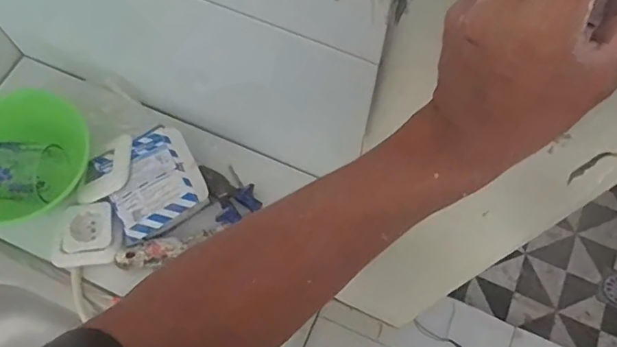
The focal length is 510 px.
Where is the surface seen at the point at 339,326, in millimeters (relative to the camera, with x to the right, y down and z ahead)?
(88, 430, 1433)

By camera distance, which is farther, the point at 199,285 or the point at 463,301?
the point at 463,301

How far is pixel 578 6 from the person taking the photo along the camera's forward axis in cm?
21.8

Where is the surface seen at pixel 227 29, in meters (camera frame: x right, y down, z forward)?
(-0.093, -0.166, 0.585)

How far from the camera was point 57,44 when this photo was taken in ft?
2.758

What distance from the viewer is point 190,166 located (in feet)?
2.019

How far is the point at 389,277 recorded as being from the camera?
1444 mm

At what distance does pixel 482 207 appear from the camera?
1.390m

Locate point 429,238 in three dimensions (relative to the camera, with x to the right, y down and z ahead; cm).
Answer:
(33.9, 18.4, 142.6)

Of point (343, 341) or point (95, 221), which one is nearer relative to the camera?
point (95, 221)

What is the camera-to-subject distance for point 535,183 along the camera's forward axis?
134.1cm

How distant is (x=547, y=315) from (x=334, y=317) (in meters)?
0.649

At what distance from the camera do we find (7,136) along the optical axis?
0.626 m

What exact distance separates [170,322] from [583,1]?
268 mm

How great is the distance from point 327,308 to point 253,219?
1.159m

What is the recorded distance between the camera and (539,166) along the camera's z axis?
131.5 centimetres

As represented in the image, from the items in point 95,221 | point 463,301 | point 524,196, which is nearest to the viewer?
point 95,221

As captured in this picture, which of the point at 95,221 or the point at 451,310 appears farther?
the point at 451,310

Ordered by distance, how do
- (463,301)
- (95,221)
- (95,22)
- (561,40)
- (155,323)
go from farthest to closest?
(463,301) → (95,22) → (95,221) → (155,323) → (561,40)

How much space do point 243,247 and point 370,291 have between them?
1.193 meters

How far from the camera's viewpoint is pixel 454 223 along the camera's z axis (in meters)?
1.409

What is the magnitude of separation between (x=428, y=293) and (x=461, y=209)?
256 millimetres

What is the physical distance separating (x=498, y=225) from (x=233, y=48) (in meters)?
1.048
